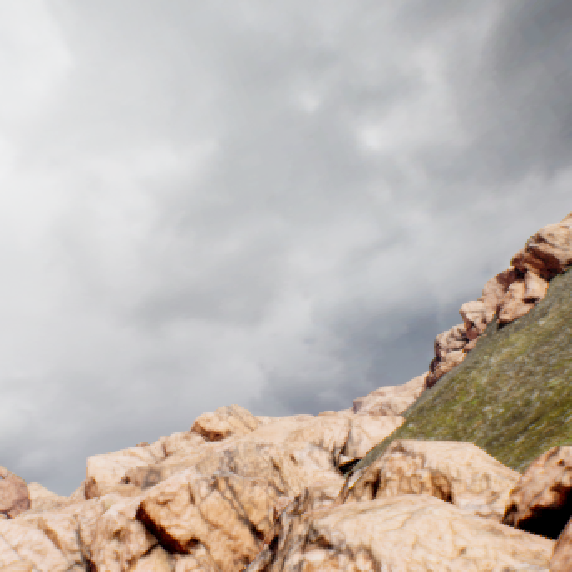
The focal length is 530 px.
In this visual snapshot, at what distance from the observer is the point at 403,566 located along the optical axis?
15232 millimetres

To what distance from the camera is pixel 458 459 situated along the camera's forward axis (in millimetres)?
30296

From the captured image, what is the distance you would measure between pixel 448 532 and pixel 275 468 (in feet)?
193

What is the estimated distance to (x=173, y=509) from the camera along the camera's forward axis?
65.7 metres

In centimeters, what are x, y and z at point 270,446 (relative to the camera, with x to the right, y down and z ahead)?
(-249, 2324, 7526)

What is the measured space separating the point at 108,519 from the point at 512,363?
2360 inches

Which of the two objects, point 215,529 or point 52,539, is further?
point 52,539

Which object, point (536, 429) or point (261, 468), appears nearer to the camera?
point (536, 429)

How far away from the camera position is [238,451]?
72279 millimetres

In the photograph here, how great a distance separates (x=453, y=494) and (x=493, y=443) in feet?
99.1

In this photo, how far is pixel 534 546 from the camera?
16.5m

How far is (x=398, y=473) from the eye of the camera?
31.1 metres

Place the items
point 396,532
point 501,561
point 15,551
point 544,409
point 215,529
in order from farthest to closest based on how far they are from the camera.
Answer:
point 15,551
point 215,529
point 544,409
point 396,532
point 501,561

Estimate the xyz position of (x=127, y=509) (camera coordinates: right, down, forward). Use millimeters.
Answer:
(-21309, 30135, 69265)

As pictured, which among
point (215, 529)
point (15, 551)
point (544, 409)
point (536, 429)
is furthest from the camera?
point (15, 551)

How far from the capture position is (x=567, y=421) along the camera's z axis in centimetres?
4429

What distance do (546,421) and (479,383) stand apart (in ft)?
102

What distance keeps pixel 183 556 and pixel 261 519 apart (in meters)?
10.3

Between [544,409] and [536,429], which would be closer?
[536,429]

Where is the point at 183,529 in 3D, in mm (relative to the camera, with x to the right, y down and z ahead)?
(-12582, 29894, 63474)

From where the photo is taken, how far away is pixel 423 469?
30.1 metres

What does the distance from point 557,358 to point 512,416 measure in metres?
15.1

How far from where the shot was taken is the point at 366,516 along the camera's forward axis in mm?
17878
